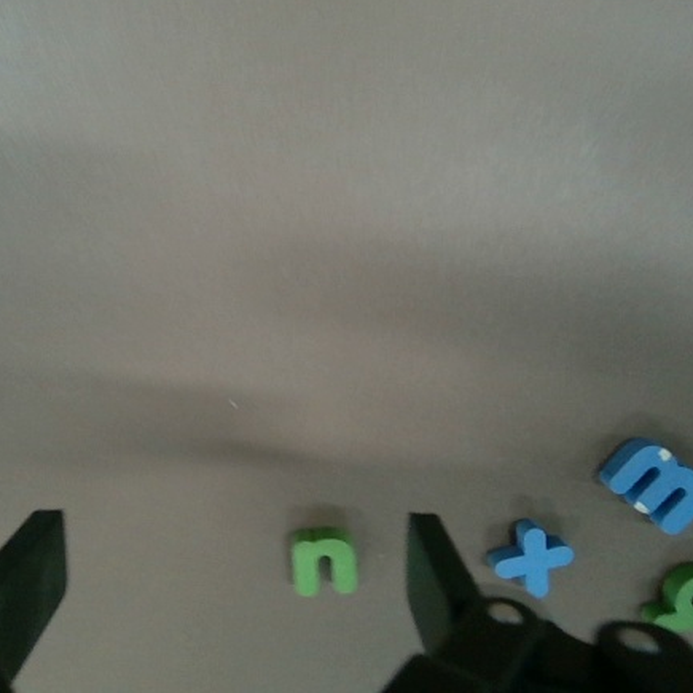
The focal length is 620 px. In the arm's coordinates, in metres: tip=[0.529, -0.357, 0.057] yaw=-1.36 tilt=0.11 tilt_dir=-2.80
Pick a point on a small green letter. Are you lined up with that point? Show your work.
Small green letter: pixel (313, 545)
Where the gripper would land: (243, 455)
Gap right in the picture ≈ 0.025 m
Gap up in the picture ≈ -0.033 m
Picture right, in the arm's axes = (cos(yaw), sin(yaw)) = (cos(-1.36), sin(-1.36)) = (0.209, -0.978)
Picture up, in the arm's axes = (-sin(yaw), cos(yaw)) = (0.978, 0.209)
Move = gap right * picture right + gap up * picture up = 0.025 * (0.209, -0.978) + (-0.033) * (0.978, 0.209) = (-0.027, -0.031) m
New position = tip + move = (0.529, -0.357) + (-0.027, -0.031) = (0.502, -0.388) m
Distance to move = sqrt((-0.027)^2 + (-0.031)^2) = 0.041 m
Lined up (within 0.02 m)? 0.041 >= 0.02, so no
